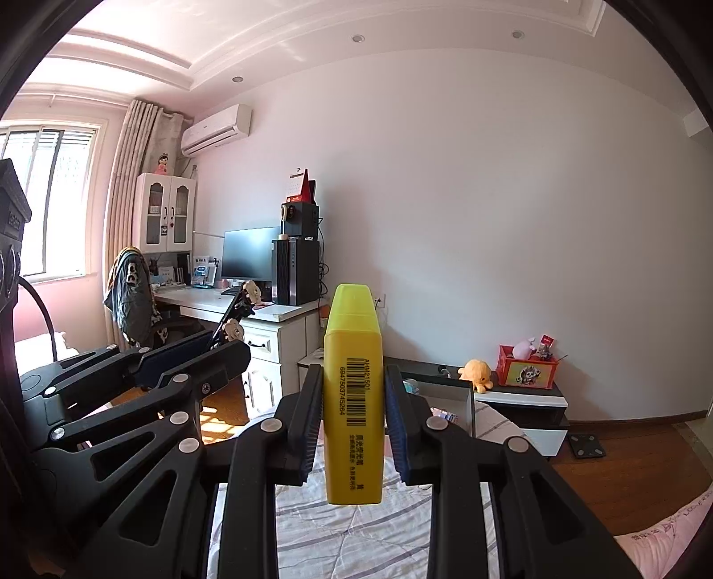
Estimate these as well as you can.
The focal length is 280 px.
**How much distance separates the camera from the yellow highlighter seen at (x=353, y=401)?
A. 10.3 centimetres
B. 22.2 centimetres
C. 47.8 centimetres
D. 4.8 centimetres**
A

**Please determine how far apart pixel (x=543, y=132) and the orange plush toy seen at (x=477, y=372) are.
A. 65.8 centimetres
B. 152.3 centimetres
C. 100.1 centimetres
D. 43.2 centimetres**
B

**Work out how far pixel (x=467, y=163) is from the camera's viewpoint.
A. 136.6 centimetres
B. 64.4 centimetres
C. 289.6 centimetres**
A

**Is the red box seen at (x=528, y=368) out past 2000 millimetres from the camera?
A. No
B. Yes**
A

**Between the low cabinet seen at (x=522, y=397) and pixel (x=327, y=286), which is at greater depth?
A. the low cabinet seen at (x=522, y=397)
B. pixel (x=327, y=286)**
B

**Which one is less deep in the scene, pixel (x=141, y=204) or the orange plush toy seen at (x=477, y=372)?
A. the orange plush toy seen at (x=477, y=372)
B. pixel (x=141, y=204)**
A

